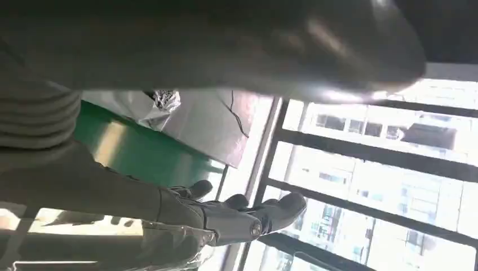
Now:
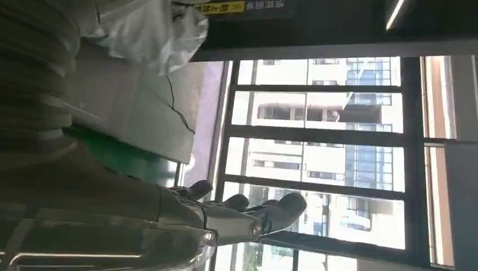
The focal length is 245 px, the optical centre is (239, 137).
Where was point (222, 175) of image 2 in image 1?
[264, 180]
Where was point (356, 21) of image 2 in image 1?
out of view
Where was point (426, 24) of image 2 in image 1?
out of view
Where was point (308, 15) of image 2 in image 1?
[413, 25]
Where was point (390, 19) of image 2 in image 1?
out of view
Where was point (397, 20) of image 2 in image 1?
out of view
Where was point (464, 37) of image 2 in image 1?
out of view
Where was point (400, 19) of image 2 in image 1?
out of view
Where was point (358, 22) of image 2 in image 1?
out of view
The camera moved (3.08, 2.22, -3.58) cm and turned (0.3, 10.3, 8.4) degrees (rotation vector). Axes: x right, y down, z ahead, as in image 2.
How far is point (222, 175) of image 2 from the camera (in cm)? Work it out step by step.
In image 1: (264, 180)
Lens distortion: small
Corrected for the turn = (264, 180) rotated by (-0.3, -10.3, -8.4) degrees = (226, 180)
Disparity in y = 180 - 175 = 5 px, too small to triangulate
Depth ≈ 256.8 cm
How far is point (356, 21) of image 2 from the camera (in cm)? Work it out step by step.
In image 1: out of view, so can't triangulate
Depth ≈ 34.6 cm
